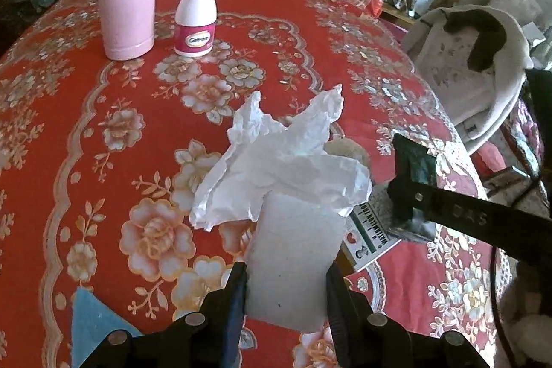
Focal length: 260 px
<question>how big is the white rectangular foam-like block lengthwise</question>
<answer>Around 5.6 cm</answer>
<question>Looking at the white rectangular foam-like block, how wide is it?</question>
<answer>Around 3.6 cm</answer>
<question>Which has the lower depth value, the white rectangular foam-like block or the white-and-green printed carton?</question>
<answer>The white rectangular foam-like block</answer>
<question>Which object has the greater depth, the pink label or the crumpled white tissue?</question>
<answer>The pink label</answer>
